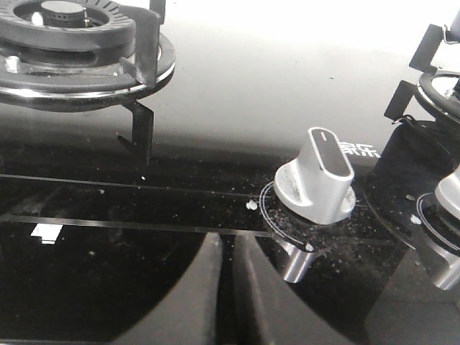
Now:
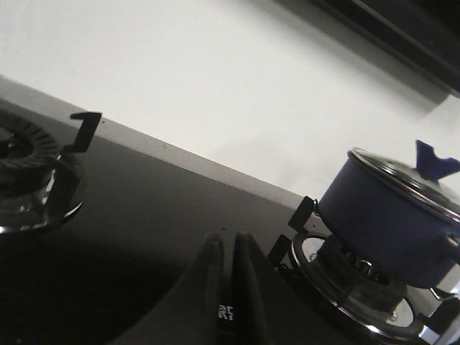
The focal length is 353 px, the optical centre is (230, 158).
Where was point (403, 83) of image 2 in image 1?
out of view
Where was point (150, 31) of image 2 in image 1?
out of view
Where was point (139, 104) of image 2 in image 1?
out of view
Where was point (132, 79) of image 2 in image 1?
out of view
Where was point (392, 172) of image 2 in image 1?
out of view
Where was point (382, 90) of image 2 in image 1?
out of view
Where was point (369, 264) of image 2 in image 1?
out of view
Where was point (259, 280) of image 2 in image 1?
on the gripper
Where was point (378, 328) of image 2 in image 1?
out of view
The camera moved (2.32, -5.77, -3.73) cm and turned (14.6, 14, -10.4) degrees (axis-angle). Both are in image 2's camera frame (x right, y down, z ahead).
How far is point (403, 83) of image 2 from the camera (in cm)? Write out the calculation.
Match in image 1: out of view, so can't triangulate
Depth by eye ≈ 64.0 cm
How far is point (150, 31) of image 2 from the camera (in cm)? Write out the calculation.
Match in image 1: out of view, so can't triangulate
Depth by eye ≈ 52.4 cm
